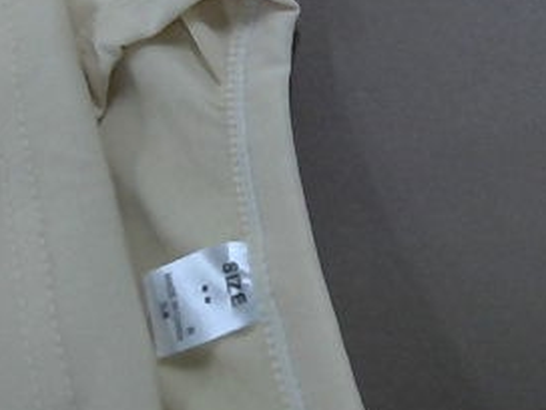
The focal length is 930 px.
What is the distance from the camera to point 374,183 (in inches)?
8.98

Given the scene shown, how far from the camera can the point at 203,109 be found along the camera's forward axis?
230 millimetres

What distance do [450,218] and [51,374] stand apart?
0.097m

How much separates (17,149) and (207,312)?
2.30 inches

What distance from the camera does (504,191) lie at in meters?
0.221

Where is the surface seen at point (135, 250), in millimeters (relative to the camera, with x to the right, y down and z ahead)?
(-33, 11, 229)

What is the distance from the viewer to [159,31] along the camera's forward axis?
9.38 inches

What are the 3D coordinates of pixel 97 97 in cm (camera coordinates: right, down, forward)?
(-4.4, -2.7, 24.0)

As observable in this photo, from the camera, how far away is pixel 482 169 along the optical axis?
0.223m

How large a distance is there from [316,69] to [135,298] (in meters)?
0.075

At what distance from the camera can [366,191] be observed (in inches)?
8.97

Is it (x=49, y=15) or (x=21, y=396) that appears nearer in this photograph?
(x=21, y=396)

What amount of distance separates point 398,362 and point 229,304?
1.62 inches

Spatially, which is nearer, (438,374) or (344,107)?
(438,374)

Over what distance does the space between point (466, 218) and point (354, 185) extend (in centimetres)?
2.9

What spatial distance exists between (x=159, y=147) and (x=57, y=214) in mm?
31

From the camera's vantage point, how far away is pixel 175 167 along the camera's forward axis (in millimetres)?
230

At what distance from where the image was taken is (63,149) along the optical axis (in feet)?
0.727

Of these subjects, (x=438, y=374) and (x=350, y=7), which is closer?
(x=438, y=374)

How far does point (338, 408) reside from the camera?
0.652ft

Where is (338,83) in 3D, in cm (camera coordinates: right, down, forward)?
(1.7, -3.1, 23.8)
